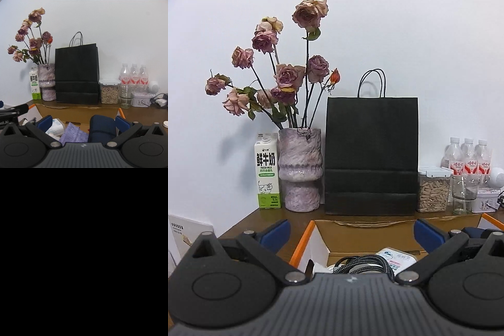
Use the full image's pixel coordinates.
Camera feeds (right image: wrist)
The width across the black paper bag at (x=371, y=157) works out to 0.252 meters.
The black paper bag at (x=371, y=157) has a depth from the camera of 0.514 meters.
